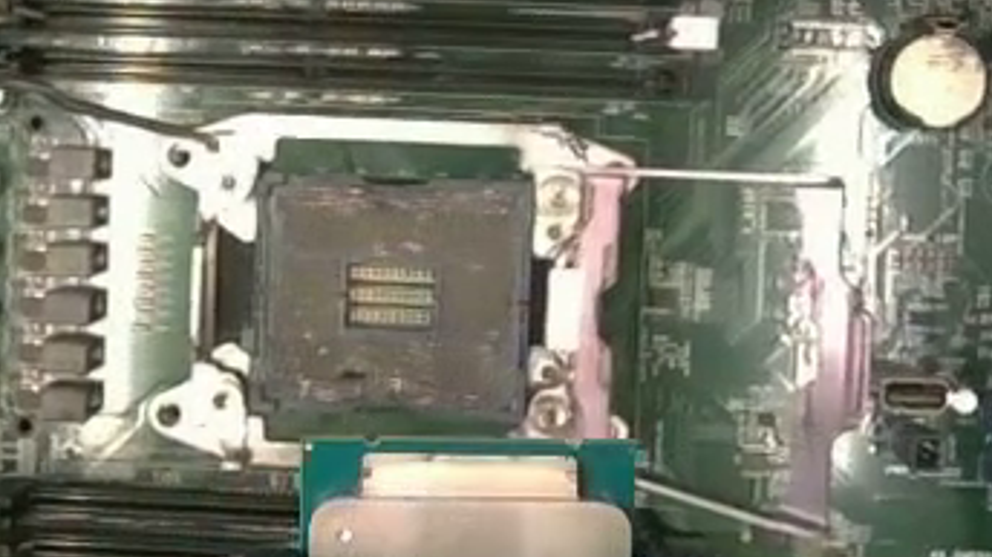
1.1 inches of clearance, enough for the chip at (393, 284)? Reply YES or NO.

NO

Quick one: depth of the motherboard, in inches?

9.8 inches

